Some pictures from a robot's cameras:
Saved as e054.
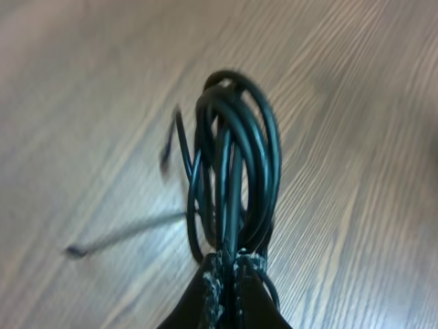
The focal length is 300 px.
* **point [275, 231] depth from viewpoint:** 13.6 in
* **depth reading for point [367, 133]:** 15.9 in
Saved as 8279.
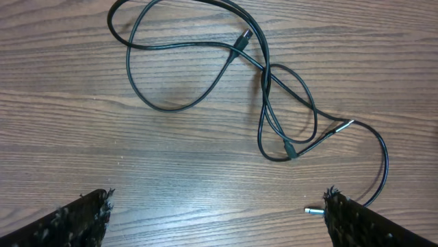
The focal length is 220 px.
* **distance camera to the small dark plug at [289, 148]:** 12.9 in
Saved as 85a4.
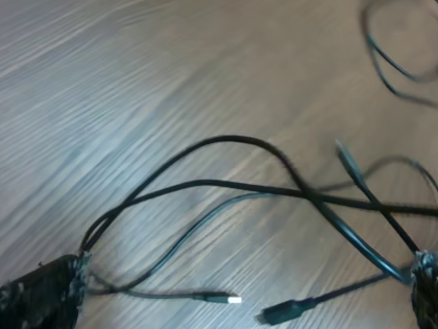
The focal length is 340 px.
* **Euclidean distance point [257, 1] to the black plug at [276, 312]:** 15.5 in
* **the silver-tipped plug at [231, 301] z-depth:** 14.8 in
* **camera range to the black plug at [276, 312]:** 15.3 in
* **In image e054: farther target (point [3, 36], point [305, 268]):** point [3, 36]
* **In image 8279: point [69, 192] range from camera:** 12.5 in
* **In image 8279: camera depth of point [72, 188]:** 12.4 in
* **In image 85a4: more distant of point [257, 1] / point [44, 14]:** point [257, 1]
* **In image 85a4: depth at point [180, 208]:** 14.7 in
